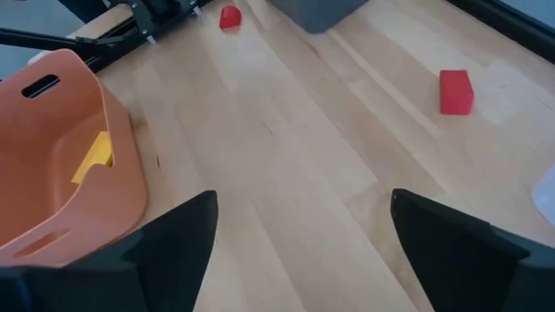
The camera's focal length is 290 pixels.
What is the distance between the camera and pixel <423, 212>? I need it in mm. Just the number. 86
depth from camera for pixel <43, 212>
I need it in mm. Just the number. 401
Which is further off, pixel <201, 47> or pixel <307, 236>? pixel <201, 47>
